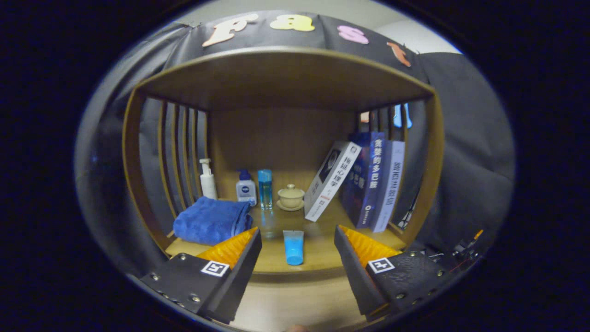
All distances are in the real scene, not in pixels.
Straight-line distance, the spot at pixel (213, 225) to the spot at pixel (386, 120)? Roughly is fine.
about 498 millimetres
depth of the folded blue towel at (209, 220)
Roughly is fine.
about 260 millimetres
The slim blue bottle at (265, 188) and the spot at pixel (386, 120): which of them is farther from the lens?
the slim blue bottle at (265, 188)
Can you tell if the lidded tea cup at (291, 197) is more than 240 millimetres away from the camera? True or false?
true
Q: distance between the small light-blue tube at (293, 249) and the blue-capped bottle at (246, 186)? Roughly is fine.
about 270 millimetres
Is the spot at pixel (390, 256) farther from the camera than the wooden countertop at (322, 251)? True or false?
false
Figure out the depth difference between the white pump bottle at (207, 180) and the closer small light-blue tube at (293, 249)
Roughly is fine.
about 154 millimetres
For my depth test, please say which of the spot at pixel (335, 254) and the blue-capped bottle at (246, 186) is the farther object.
the blue-capped bottle at (246, 186)
